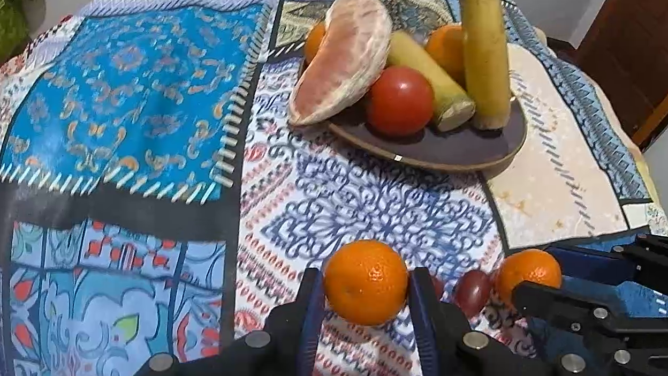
<question>Would the horizontal pixel coordinate of the centre be smaller than that of the dark brown plate @ [464, 149]?</question>
<answer>yes</answer>
<question>If this photo were mirrored left to right, would the part of the dark brown plate @ [464, 149] end up on the left half?</question>
<answer>yes</answer>
